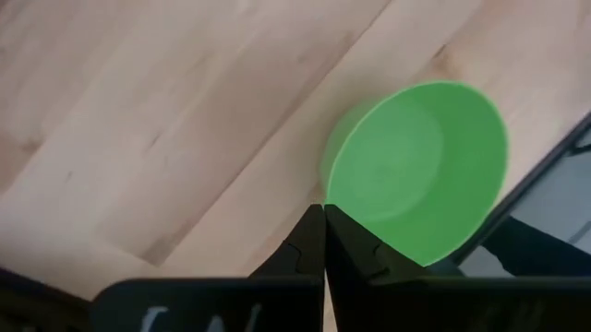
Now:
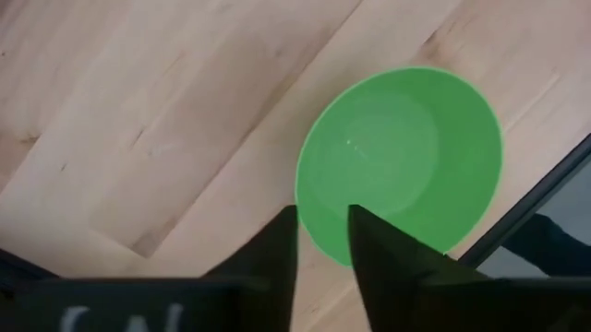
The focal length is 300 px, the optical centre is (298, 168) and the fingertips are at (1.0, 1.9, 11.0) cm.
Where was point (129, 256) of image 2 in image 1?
[139, 265]
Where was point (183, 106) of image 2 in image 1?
[203, 111]
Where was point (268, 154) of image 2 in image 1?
[286, 158]
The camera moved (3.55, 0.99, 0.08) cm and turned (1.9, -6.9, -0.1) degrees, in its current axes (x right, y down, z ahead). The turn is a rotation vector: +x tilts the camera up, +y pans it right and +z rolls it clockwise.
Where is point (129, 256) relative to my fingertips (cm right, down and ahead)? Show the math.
In image 1: (139, 265)
Lens distortion: small
With the camera's turn undone = (139, 265) rotated by (-1.9, 6.9, 0.1) degrees = (181, 270)
Disparity in x = 181 - 129 = 52 px
Pixels from centre = 181 - 298 = -117 px
Depth = (focal length * move right - pixels from centre * move ahead) / disparity = (300 * 3.55 - (-117) * 0.08) / 52 = (1065 - (-9.36)) / 52 = 1074.36 / 52 = 20.7 cm
Right of the camera = (x - centre x) * depth / focal length = (129 - 298) * 20.7 / 300 = -11.7 cm
Down from the camera = (y - centre y) * depth / focal length = (256 - 168) * 20.7 / 300 = 6.1 cm
From the fingertips = (right, down, depth) - fingertips = (-11.7, 6.1, 20.7) - (1.0, 1.9, 11.0) = (-12.7, 4.2, 9.7) cm
Between the fingers? no
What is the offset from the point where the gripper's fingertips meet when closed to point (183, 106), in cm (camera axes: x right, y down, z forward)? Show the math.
In image 1: (203, 111)
Lens distortion: small
With the camera's turn undone = (203, 111) rotated by (-1.9, 6.9, 0.1) degrees = (242, 123)
Disparity in x = 242 - 183 = 59 px
Pixels from centre = 242 - 298 = -56 px
Depth = (focal length * move right - pixels from centre * move ahead) / disparity = (300 * 3.55 - (-56) * 0.08) / 59 = (1065 - (-4.48)) / 59 = 1069.48 / 59 = 18.1 cm
Right of the camera = (x - centre x) * depth / focal length = (183 - 298) * 18.1 / 300 = -6.9 cm
Down from the camera = (y - centre y) * depth / focal length = (106 - 168) * 18.1 / 300 = -3.7 cm
From the fingertips = (right, down, depth) - fingertips = (-6.9, -3.7, 18.1) - (1.0, 1.9, 11.0) = (-7.9, -5.6, 7.1) cm
Between the fingers? no
